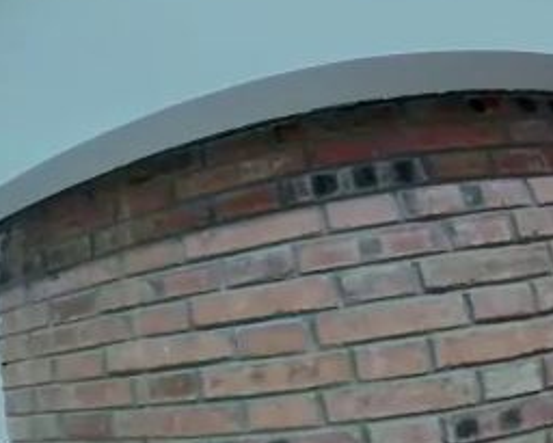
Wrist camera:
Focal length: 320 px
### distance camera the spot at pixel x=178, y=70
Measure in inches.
20

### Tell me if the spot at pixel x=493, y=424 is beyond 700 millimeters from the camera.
nope

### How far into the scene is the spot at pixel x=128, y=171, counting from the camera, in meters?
0.64

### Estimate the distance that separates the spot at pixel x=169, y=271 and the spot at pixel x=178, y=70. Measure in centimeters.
33

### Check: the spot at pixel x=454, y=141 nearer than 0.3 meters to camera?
nope

